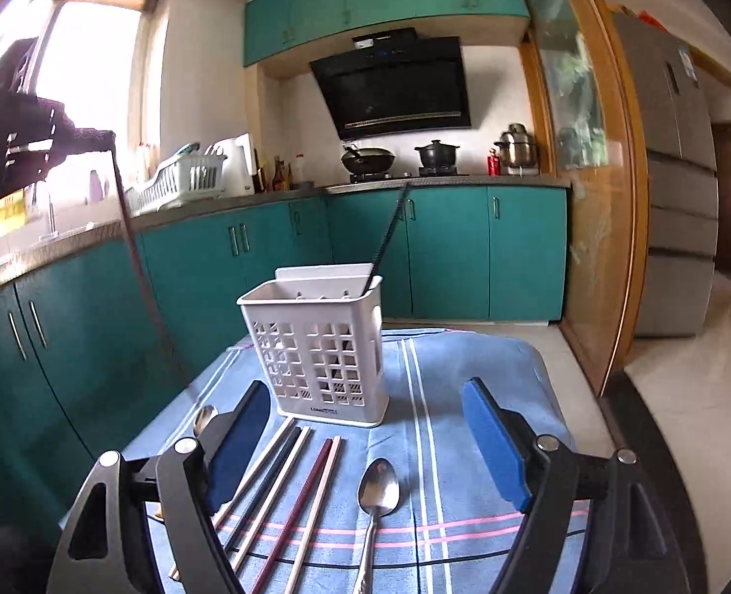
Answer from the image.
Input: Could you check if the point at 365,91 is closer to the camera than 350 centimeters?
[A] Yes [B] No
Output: [A] Yes
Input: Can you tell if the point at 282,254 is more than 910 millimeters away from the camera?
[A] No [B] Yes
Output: [B] Yes
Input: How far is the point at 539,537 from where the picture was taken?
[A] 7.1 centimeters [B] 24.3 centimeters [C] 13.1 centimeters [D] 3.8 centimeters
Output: [D] 3.8 centimeters
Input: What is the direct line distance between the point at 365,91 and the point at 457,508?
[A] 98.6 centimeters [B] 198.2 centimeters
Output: [B] 198.2 centimeters
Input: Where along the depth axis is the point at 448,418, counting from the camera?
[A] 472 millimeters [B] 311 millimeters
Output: [B] 311 millimeters
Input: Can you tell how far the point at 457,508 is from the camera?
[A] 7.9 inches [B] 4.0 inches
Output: [A] 7.9 inches
